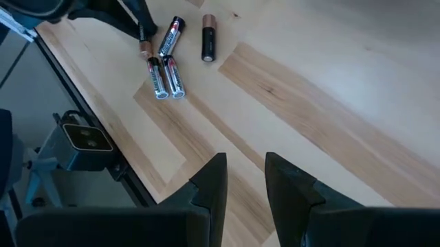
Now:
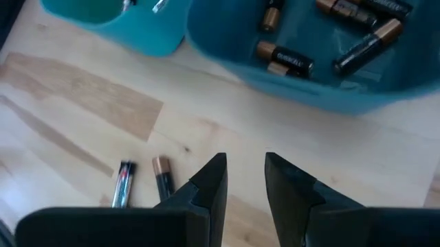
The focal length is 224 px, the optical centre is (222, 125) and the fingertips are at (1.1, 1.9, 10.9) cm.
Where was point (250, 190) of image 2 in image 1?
[290, 56]
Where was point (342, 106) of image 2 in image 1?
out of view
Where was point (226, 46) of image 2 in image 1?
out of view
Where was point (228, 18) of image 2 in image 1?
out of view
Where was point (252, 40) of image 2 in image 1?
out of view
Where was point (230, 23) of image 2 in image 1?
out of view
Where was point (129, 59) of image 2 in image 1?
out of view
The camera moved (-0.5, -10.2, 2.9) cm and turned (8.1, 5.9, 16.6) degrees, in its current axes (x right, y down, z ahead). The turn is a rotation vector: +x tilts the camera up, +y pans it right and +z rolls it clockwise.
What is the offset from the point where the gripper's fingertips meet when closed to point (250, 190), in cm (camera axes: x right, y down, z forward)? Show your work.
Match in image 1: (290, 56)
Lens distortion: small
With the camera's turn undone = (290, 56) rotated by (-8.1, -5.9, -16.6) degrees = (247, 78)
Disparity in y = 78 - 190 = -112 px
Pixels from centre = 78 - 125 = -47 px
Depth = (focal length * move down - pixels from centre * move ahead) / disparity = (224 * (-10.2) - (-47) * 2.9) / (-112) = (-2284.8 - (-136.3)) / (-112) = -2148.5 / (-112) = 19.2 cm
Right of the camera = (x - centre x) * depth / focal length = (250 - 222) * 19.2 / 224 = 2.4 cm
Down from the camera = (y - centre y) * depth / focal length = (190 - 125) * 19.2 / 224 = 5.6 cm
From the fingertips = (right, down, depth) - fingertips = (2.4, 5.6, 19.2) - (1.1, 1.9, 10.9) = (1.3, 3.7, 8.3) cm
Between the fingers? no
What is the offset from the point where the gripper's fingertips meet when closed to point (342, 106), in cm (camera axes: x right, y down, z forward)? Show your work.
Match in image 1: out of view, so can't triangulate
Depth by eye ≈ 14.2 cm
Right of the camera = (x - centre x) * depth / focal length = (342 - 222) * 14.2 / 224 = 7.6 cm
Down from the camera = (y - centre y) * depth / focal length = (106 - 125) * 14.2 / 224 = -1.2 cm
From the fingertips = (right, down, depth) - fingertips = (7.6, -1.2, 14.2) - (1.1, 1.9, 10.9) = (6.5, -3.1, 3.3) cm
Between the fingers? no
